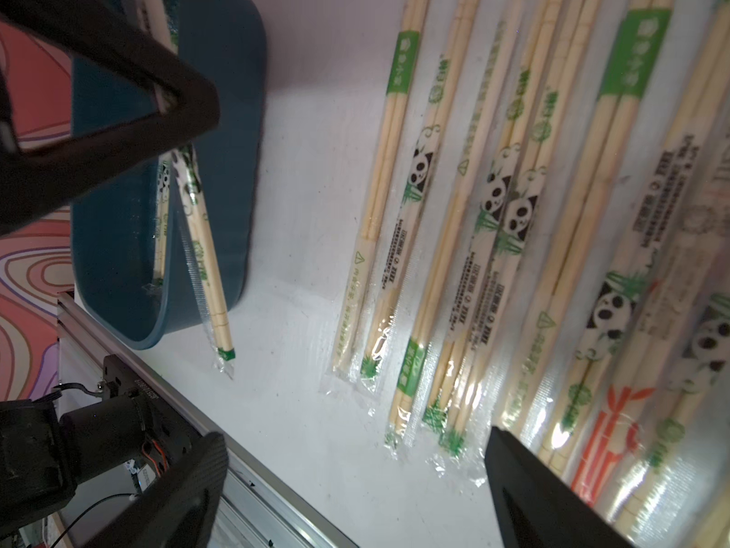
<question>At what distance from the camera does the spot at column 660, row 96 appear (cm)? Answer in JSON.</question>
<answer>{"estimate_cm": 11.1}</answer>
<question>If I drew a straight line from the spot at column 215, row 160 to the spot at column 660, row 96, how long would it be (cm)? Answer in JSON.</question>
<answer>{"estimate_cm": 21.4}</answer>
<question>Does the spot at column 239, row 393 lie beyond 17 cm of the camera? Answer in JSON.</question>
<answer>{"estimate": true}</answer>
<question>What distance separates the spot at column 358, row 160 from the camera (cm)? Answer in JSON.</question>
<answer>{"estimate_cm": 18.2}</answer>
